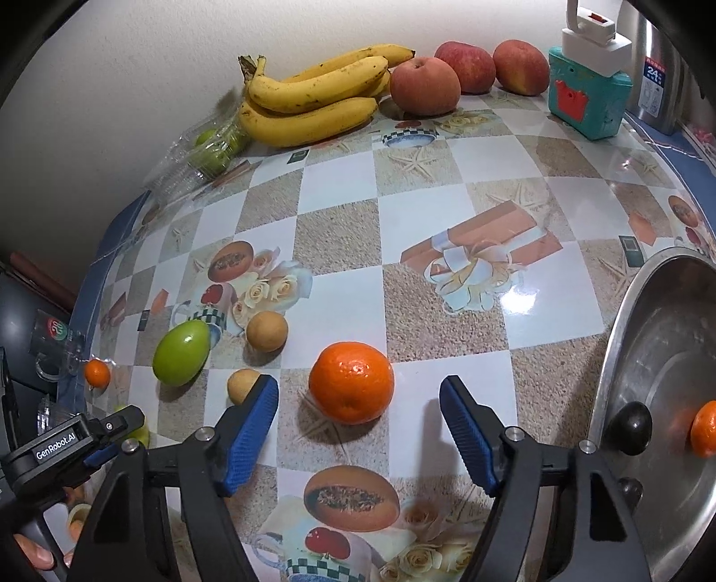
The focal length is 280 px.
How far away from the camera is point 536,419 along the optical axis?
0.356ft

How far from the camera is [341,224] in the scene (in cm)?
19.3

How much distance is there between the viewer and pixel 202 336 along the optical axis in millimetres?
174

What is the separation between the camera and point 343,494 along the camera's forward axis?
0.122 meters

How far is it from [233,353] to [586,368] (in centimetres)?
22.4

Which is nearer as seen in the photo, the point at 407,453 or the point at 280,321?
the point at 407,453

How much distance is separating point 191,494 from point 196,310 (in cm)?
19.5

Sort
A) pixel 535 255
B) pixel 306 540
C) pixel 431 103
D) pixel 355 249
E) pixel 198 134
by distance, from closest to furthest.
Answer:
pixel 306 540
pixel 535 255
pixel 355 249
pixel 431 103
pixel 198 134

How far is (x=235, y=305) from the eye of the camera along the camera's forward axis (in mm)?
195

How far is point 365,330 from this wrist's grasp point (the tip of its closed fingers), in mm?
36

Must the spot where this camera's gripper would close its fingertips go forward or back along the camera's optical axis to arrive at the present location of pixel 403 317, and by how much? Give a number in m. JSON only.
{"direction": "forward", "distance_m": 0.023}

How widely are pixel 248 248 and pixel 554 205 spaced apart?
0.792ft

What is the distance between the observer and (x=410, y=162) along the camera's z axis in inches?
7.84

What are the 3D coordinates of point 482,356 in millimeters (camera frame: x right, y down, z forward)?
(65, 25, 130)

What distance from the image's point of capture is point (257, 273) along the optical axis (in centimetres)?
20.1

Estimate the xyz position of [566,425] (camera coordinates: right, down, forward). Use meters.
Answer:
(0.108, 0.060, 0.101)

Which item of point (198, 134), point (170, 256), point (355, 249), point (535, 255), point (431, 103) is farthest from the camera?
point (198, 134)

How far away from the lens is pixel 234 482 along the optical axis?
61 mm

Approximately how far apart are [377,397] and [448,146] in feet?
0.675

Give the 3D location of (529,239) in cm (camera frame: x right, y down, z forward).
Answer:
(10.9, -4.3, 14.4)

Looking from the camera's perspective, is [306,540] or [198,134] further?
[198,134]

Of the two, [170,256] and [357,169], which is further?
[170,256]

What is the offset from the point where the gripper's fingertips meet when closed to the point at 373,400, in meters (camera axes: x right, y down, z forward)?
(0.006, 0.003, -0.016)

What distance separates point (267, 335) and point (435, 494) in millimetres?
126

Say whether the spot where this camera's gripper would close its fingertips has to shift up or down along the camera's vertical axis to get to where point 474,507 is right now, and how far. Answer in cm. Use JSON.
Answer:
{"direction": "down", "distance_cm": 6.2}

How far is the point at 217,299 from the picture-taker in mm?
205

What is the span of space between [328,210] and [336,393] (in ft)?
0.475
